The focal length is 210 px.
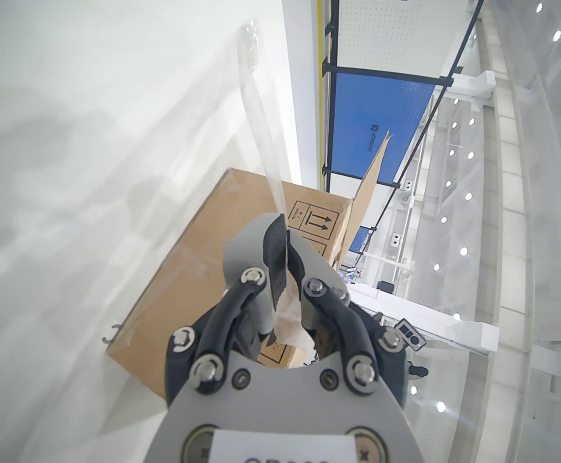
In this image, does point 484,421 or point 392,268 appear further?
point 392,268

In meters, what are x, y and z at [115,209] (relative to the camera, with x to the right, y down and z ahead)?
(-0.136, -0.018, 0.161)

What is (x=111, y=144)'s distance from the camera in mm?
145

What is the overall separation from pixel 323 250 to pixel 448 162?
24.618 ft

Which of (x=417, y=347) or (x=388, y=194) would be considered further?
(x=388, y=194)

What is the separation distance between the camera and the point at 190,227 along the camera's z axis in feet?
0.781

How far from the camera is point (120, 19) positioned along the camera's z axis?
121 mm

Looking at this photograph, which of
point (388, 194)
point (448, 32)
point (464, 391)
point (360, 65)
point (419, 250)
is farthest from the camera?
point (419, 250)

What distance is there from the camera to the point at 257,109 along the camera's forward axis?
281 millimetres

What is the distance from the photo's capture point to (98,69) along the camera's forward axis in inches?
4.81

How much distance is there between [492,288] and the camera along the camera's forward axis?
4203 mm

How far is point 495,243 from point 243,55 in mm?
6228

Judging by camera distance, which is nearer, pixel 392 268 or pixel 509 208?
pixel 509 208

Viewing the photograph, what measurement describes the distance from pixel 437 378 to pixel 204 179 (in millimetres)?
6553

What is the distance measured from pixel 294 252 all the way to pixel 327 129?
2.875 metres

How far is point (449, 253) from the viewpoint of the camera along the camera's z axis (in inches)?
206.16

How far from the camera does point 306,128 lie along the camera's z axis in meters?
2.112

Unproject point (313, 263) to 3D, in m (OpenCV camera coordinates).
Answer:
(0.014, 0.015, 0.103)

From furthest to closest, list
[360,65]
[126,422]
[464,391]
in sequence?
1. [464,391]
2. [360,65]
3. [126,422]

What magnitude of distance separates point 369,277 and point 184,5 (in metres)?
6.887

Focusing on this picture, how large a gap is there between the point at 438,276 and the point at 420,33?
5.808m

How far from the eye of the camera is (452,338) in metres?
4.271

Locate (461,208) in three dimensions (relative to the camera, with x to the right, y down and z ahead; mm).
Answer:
(4582, -608, 5284)
